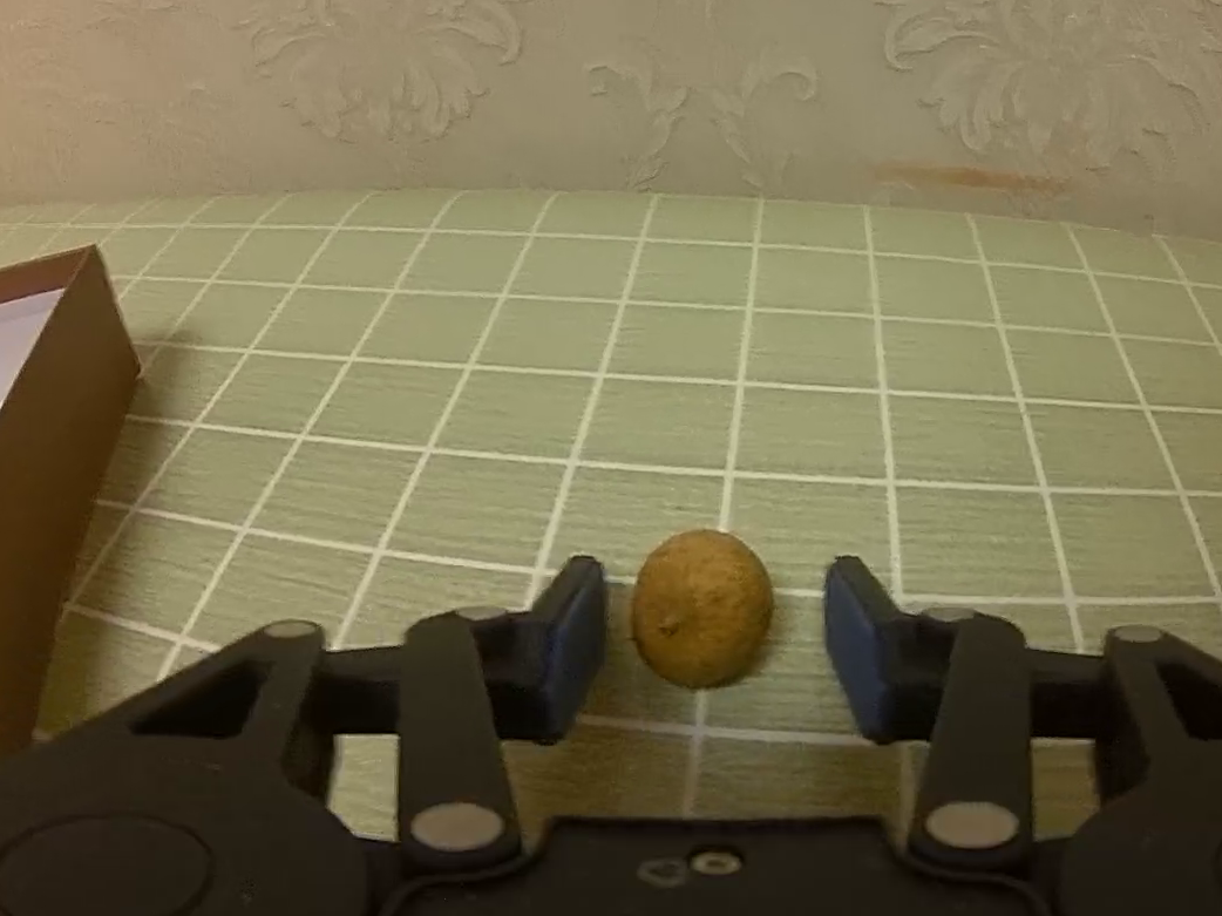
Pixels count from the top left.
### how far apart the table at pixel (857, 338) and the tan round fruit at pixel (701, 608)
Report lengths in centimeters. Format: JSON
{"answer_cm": 12.0}

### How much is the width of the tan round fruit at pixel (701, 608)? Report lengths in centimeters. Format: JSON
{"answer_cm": 2.6}

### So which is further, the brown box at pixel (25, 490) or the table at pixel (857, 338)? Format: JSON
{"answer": "table"}

